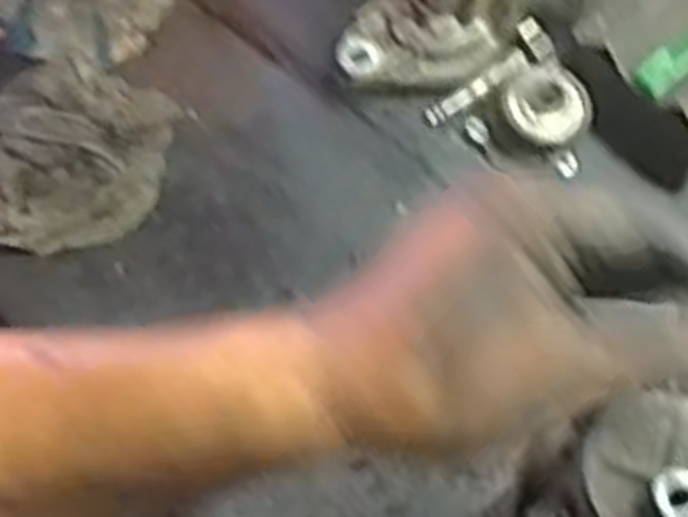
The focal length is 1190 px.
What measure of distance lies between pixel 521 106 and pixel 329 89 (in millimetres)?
151

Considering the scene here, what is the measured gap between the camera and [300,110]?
2.953 feet

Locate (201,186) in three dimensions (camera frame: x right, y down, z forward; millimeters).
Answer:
(-107, -55, 897)

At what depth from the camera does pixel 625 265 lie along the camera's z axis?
0.366 metres

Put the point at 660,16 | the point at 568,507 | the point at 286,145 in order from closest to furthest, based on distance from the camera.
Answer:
the point at 568,507 → the point at 660,16 → the point at 286,145

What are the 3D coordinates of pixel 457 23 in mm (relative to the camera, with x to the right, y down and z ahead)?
(82, -170, 854)

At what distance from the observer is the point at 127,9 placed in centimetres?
93.0

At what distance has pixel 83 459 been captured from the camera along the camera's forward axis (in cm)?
38.8

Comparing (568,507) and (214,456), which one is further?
(568,507)

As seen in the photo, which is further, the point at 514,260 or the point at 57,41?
the point at 57,41

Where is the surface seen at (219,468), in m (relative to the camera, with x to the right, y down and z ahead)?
(-0.041, 0.069, 0.396)

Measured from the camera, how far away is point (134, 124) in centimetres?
87.2

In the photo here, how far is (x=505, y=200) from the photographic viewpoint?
371 mm

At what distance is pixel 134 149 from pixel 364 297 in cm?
51.4

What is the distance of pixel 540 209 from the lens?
0.369m

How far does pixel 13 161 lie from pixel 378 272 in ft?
1.734

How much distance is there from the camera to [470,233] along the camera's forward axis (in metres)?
0.372

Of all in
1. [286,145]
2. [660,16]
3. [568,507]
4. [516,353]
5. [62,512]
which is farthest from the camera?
[286,145]

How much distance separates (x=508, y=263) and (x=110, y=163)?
543mm

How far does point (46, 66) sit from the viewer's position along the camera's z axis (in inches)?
35.09

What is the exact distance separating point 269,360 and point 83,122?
1.739ft

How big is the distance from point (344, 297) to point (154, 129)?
0.519m

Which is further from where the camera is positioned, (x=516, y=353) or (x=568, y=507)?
(x=568, y=507)
